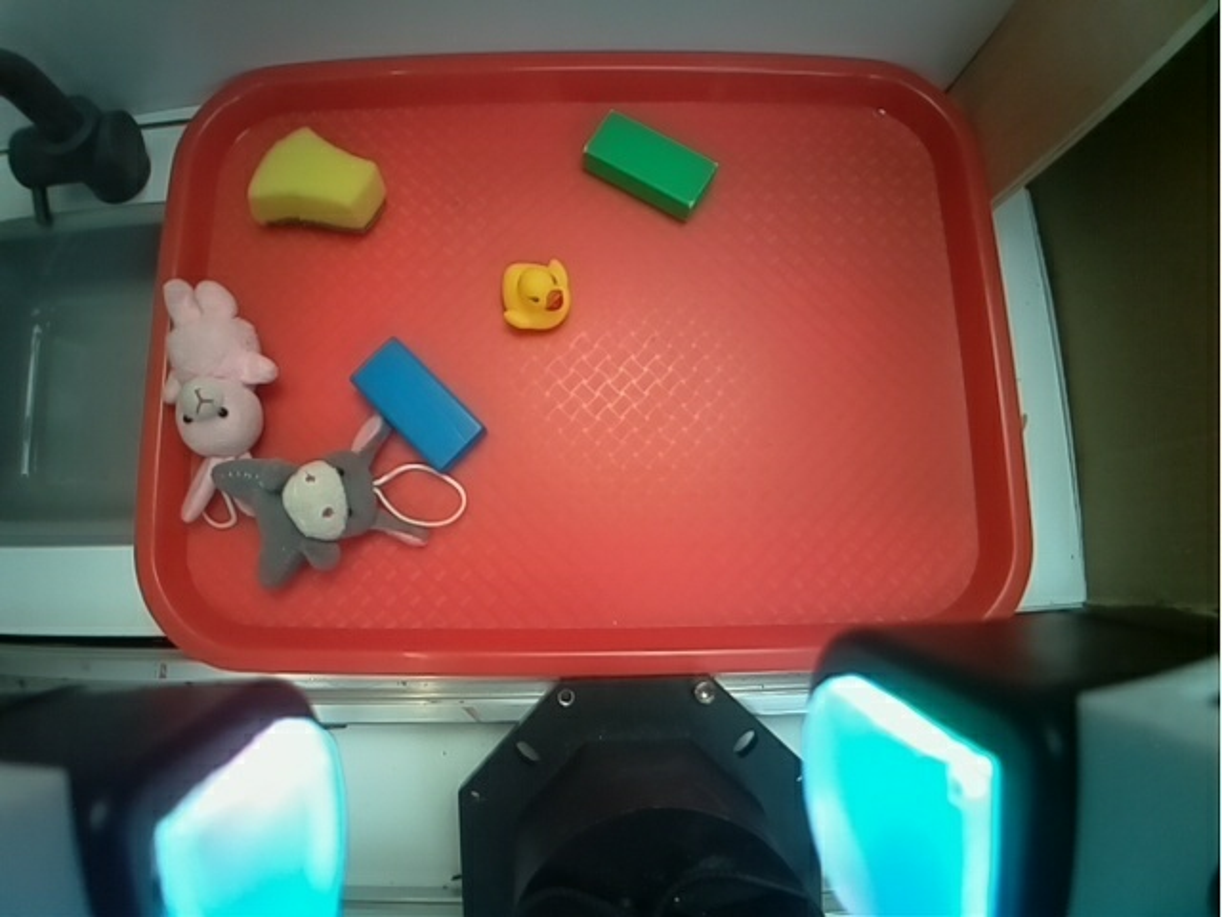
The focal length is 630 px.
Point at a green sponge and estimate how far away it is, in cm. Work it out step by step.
Position in the image: (316, 182)
Endpoints: (254, 173), (384, 183)
Span in the image = √((384 − 254)² + (183 − 173)²) = 130 px
Actual span ≈ 6.0 cm
Depth = focal length × actual span / span in the image = 630 × 6.0 / 130 = 29.1 cm
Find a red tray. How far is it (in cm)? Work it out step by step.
Position in the image: (802, 575)
Endpoints: (583, 54), (583, 675)
Span in the image = 675 − 54 = 621 px
Actual span ≈ 29.2 cm
Depth = focal length × actual span / span in the image = 630 × 29.2 / 621 = 29.6 cm
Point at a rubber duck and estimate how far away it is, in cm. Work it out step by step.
Position in the image: (537, 291)
Endpoints: (537, 264), (537, 331)
Span in the image = 331 − 264 = 67 px
Actual span ≈ 2.9 cm
Depth = focal length × actual span / span in the image = 630 × 2.9 / 67 = 27.3 cm
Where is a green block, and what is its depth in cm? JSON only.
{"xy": [650, 167], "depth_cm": 29.3}
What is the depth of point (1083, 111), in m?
0.230
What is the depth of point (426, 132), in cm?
30.9
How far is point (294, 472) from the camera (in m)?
0.256
